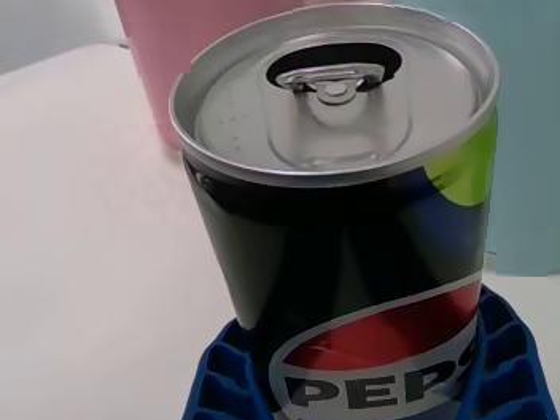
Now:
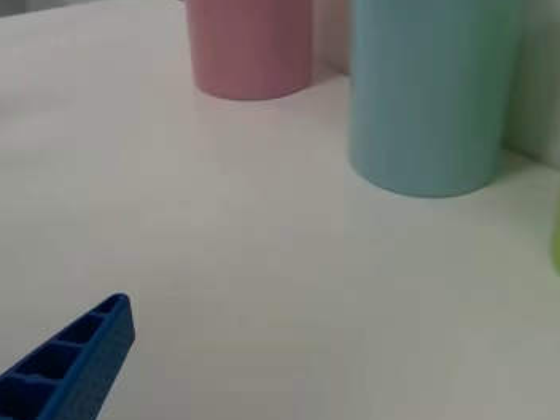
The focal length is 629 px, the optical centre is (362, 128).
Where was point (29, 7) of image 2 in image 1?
out of view
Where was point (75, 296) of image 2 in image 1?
out of view
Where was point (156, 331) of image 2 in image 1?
out of view
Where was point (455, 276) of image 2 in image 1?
out of view
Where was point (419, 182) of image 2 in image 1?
[550, 251]
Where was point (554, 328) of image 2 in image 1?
out of view
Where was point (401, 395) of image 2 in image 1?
out of view
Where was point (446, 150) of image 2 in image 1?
out of view
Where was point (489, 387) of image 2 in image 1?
out of view
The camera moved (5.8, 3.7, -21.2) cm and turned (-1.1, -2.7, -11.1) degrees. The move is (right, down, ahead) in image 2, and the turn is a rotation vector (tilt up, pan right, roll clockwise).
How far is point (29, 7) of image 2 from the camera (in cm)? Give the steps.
Same point in image 1: out of view, so can't triangulate
Depth by eye ~ 171.6 cm
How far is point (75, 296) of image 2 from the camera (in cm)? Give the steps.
Same point in image 1: out of view, so can't triangulate
Depth by eye ~ 44.2 cm
